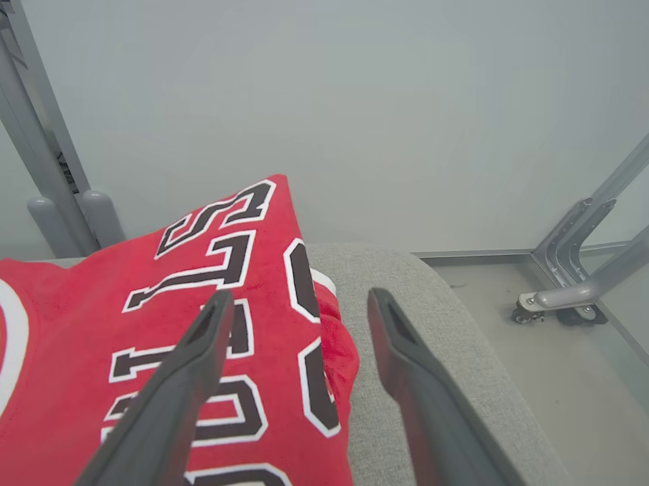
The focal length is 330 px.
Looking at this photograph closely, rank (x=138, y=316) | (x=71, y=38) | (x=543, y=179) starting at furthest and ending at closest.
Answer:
(x=543, y=179) → (x=71, y=38) → (x=138, y=316)

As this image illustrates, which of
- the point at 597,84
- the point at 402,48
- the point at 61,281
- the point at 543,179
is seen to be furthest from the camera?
the point at 543,179

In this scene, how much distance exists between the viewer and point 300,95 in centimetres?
45.9

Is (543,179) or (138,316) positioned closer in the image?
(138,316)

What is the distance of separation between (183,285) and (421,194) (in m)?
0.58

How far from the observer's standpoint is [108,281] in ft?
0.60

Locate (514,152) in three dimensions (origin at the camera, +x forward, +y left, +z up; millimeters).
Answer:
(638, -345, 165)

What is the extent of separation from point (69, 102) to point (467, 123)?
1.892ft

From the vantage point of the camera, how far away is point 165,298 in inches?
6.17

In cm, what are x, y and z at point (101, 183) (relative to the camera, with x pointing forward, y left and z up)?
(48.0, 33.8, 9.1)

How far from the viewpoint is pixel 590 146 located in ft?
2.21

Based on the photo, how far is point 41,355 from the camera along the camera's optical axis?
0.16 meters

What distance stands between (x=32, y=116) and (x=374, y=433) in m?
0.52

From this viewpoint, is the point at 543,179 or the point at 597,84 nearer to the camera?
the point at 597,84

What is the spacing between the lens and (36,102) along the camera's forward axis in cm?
37.4

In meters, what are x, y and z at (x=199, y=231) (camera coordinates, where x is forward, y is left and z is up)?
(0.175, 0.067, 0.006)

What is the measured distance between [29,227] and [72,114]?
8.80 inches

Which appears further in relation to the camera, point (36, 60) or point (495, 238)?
point (495, 238)

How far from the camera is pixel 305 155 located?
0.53 metres

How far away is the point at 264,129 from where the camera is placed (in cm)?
48.3

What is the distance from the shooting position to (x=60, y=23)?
32.6cm

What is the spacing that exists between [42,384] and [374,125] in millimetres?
498

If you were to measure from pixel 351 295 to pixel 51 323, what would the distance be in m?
0.21
